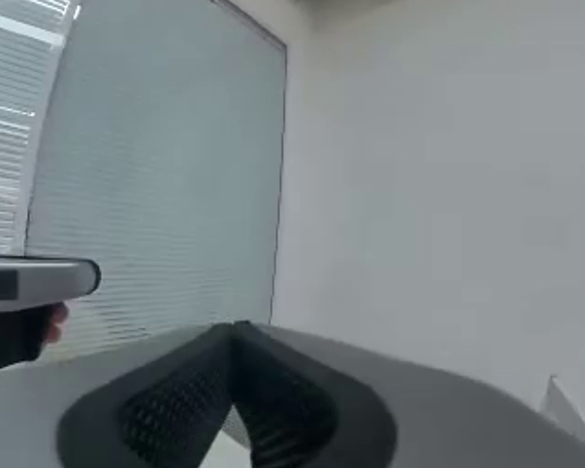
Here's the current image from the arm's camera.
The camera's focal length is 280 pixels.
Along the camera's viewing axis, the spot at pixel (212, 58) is 98 centimeters out.
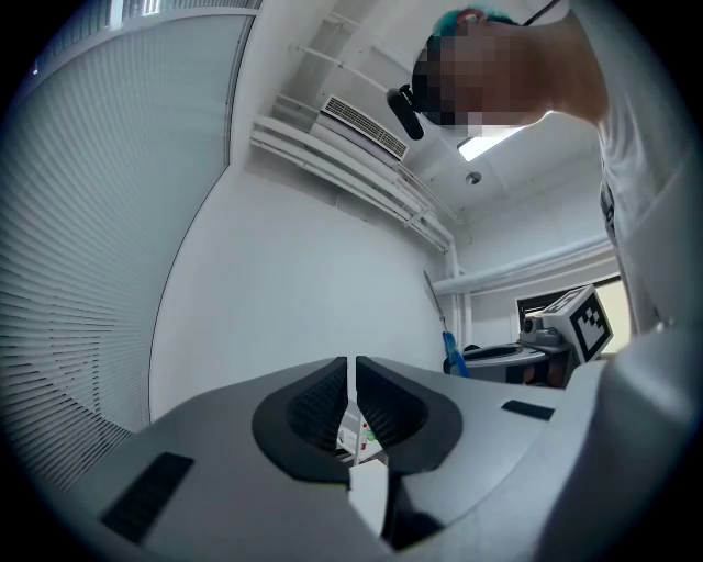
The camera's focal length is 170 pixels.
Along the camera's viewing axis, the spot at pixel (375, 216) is 214 centimeters out.
